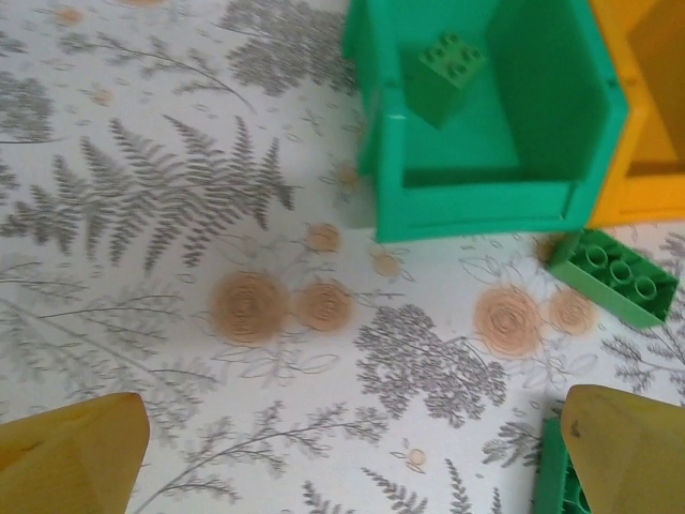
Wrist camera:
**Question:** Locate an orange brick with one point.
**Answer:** I don't see an orange brick.

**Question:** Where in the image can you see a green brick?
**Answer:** column 552, row 482

